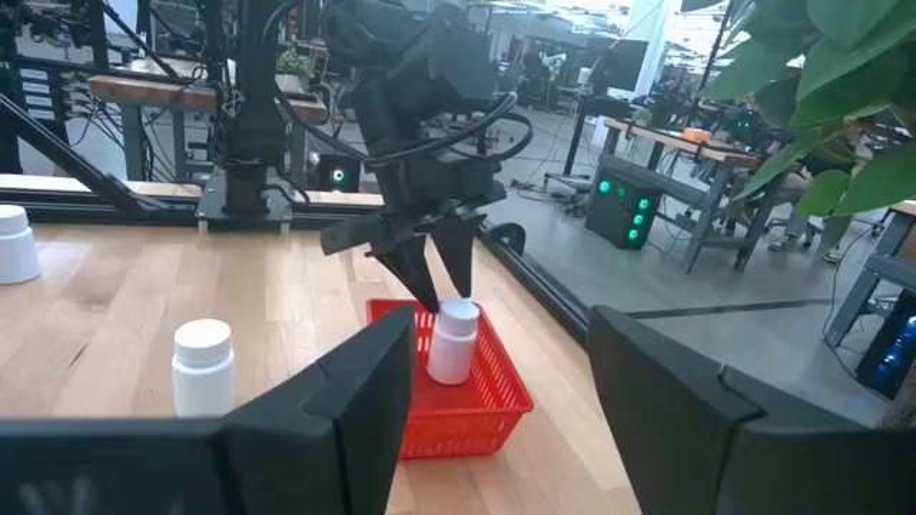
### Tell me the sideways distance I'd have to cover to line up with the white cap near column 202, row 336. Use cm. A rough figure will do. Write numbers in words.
left by nineteen centimetres

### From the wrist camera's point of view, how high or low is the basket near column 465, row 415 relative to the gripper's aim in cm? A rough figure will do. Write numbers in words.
down by sixteen centimetres

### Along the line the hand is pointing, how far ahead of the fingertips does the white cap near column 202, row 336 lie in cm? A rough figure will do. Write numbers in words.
nineteen centimetres

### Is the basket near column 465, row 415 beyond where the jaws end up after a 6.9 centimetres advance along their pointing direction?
yep

